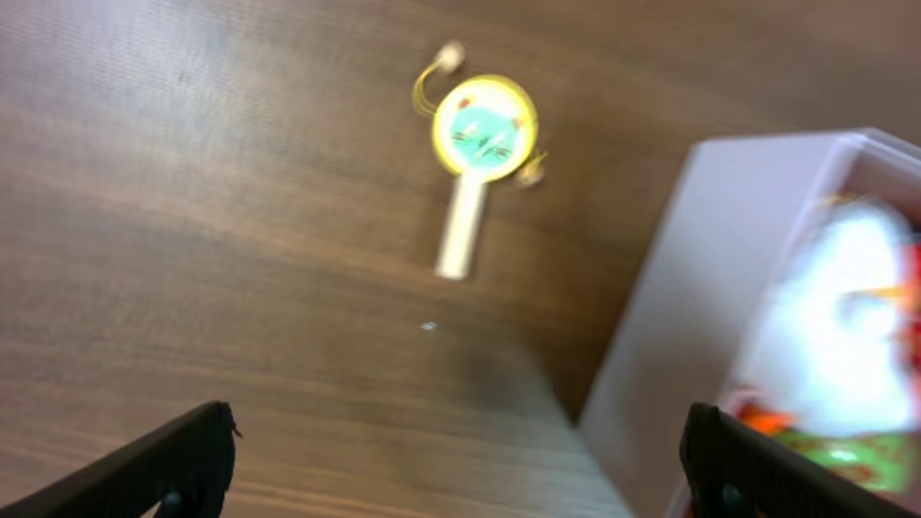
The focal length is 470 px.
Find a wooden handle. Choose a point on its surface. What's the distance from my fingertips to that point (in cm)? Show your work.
Where the fingertips would meet: pixel (456, 425), depth: about 9.5 cm
Wooden handle: pixel (458, 239), depth: about 23.8 cm
Ahead = object depth - fingertip depth = 23.8 - 9.5 = 14.3 cm
Right of the fingertips: about -0.1 cm
Down from the fingertips: about -4.4 cm
Straight-line distance = sqrt(ahead^2 + right^2 + down^2) = sqrt(14.3^2 + (-0.1)^2 + (-4.4)^2) = 15.0 cm
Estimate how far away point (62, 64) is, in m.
0.21
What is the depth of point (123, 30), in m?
0.21
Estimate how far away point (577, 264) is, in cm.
26.9
